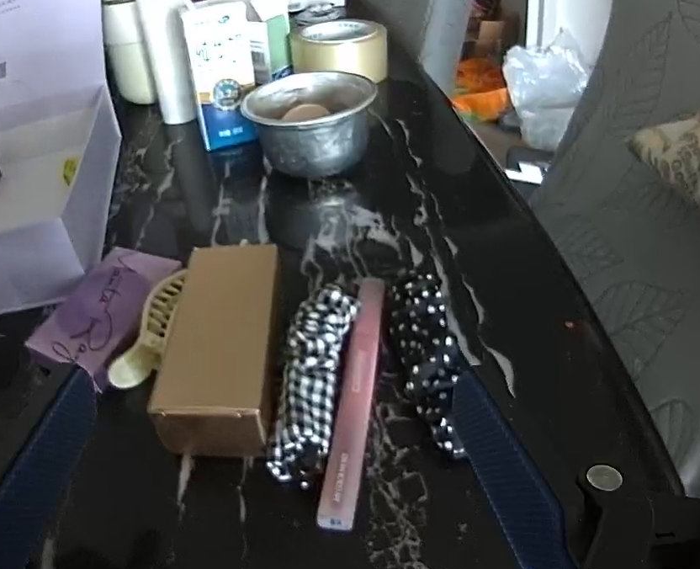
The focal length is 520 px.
Depth to the spot at pixel (623, 9), please. In inches, please. Roughly is fine.
16
Depth to the spot at pixel (114, 302), please. In inches, please. Roughly is fine.
10
Depth to the spot at pixel (556, 482), please. In inches, please. Roughly is fine.
3
Depth to the spot at pixel (106, 112), please. In inches, please. Roughly is fine.
15
Depth to the spot at pixel (29, 43), please. In inches, please. Roughly is fine.
15
Depth to the spot at pixel (361, 332), please. In inches, please. Roughly is fine.
10
Determine the distance from the spot at pixel (623, 9) to the spot at pixel (29, 43). In inches, please. Roughly is fine.
23
